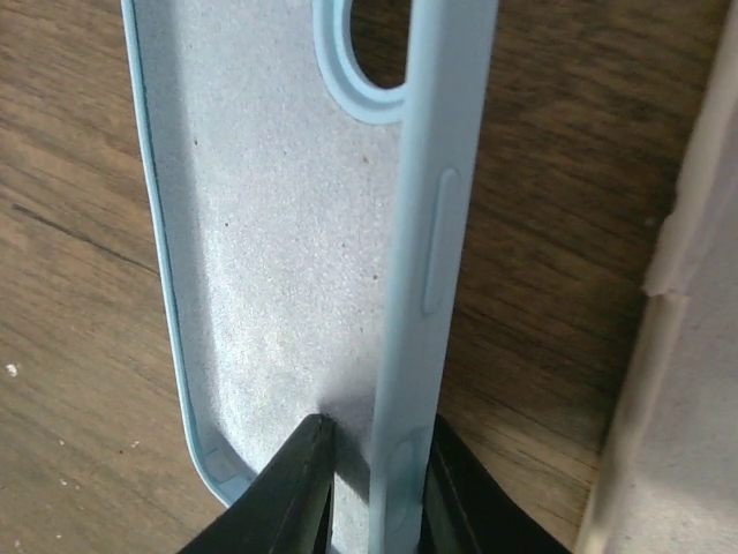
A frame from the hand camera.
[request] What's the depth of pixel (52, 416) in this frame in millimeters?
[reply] I'd say 176 mm.
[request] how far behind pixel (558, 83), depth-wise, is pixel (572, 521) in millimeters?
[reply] Looks like 29 mm.
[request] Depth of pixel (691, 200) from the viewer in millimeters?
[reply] Close to 69 mm.
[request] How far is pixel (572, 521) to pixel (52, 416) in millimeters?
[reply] 187 mm
